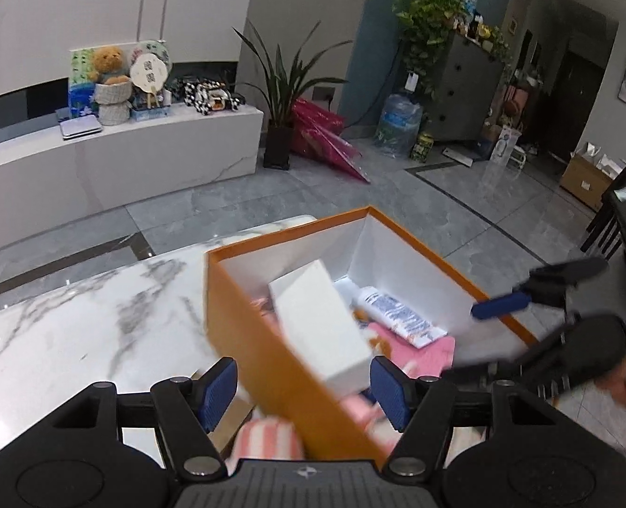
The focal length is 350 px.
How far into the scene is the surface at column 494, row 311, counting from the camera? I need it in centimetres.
26.7 cm

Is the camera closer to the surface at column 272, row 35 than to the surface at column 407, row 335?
no

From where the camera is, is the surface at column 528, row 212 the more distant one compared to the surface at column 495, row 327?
yes

